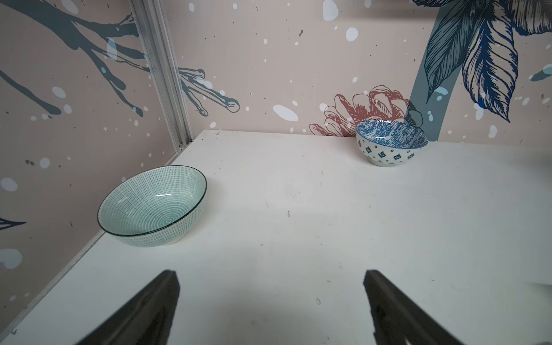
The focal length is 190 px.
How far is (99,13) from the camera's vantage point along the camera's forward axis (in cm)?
30.5

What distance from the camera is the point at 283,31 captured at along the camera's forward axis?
1.299ft

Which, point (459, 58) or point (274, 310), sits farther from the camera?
point (459, 58)

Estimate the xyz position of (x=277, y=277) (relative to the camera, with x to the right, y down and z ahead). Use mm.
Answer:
(6, 109, 207)

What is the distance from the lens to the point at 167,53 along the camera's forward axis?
0.419 metres

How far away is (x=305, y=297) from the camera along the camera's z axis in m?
0.191

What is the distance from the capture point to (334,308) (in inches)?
7.24

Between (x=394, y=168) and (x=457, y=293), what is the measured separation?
211 millimetres

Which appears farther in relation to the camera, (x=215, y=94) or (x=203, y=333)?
(x=215, y=94)

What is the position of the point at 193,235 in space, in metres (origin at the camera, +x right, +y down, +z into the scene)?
(-0.101, 0.081, 0.249)

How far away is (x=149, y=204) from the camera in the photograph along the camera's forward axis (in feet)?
0.837

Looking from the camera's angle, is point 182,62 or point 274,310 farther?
point 182,62

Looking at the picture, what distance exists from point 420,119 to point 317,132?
23.8cm

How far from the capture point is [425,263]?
218 mm

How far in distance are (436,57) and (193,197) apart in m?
0.527

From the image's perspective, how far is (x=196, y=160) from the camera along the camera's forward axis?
0.393 meters

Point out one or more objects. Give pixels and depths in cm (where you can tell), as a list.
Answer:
- blue patterned bowl (391,141)
- pale green bowl (153,206): 25.7 cm

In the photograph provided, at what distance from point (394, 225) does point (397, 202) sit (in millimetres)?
49
